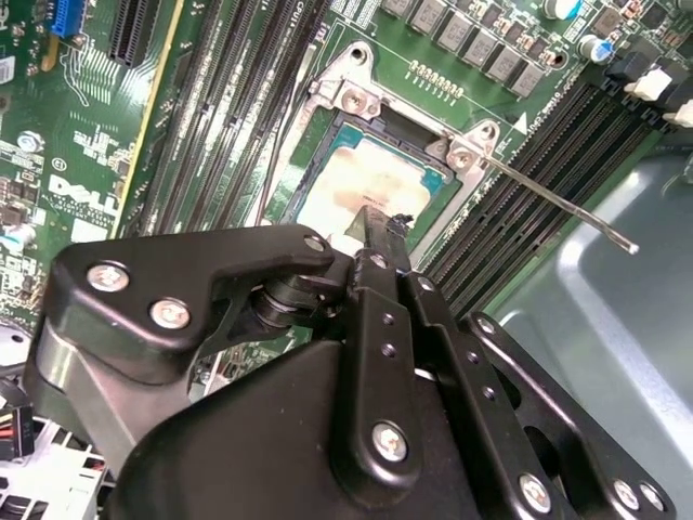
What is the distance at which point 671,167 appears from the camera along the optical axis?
16.3cm

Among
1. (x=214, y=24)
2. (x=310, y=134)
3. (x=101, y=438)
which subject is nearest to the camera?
(x=101, y=438)

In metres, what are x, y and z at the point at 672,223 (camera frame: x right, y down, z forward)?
(0.120, -0.012, 0.155)

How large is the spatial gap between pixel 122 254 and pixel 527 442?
7.9cm

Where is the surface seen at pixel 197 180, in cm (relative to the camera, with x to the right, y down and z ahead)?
(-5.7, -3.0, 16.6)

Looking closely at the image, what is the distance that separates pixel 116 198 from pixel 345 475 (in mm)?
156

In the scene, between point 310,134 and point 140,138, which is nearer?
point 140,138

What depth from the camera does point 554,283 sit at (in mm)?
189

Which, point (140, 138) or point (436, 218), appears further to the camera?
point (436, 218)

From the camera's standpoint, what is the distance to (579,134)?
0.159 metres

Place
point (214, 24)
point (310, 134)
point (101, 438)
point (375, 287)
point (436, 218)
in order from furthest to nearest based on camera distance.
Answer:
point (436, 218)
point (310, 134)
point (214, 24)
point (375, 287)
point (101, 438)

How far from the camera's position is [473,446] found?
0.242 ft

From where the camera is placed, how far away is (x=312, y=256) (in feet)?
0.350

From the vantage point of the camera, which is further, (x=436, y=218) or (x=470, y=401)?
(x=436, y=218)

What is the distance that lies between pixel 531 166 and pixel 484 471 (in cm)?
13.0

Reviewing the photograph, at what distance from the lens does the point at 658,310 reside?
0.148 metres

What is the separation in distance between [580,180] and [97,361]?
175 mm

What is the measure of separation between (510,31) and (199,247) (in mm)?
123

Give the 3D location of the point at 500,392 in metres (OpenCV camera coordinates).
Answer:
(0.032, 0.028, 0.087)

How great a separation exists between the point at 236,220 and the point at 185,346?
0.118 m

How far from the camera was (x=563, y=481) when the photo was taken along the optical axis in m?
0.089

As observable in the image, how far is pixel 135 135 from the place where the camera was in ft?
0.518

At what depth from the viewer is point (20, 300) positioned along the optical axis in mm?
201
